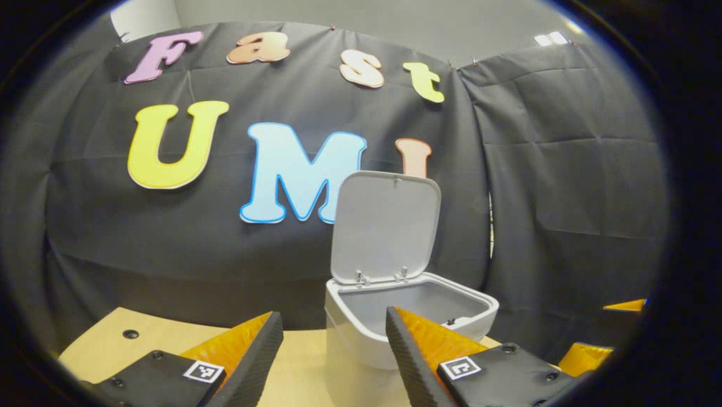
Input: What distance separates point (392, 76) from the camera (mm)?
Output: Maybe 880 millimeters.
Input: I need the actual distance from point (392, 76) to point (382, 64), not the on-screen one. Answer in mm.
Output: Estimated: 85 millimeters.
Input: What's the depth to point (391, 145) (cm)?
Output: About 82.7 centimeters from the camera.
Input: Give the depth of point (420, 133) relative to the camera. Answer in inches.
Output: The depth is 35.8 inches.
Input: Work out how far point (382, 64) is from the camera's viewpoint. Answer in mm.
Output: Point (382, 64) sits about 863 millimeters away.
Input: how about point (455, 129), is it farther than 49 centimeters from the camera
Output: Yes
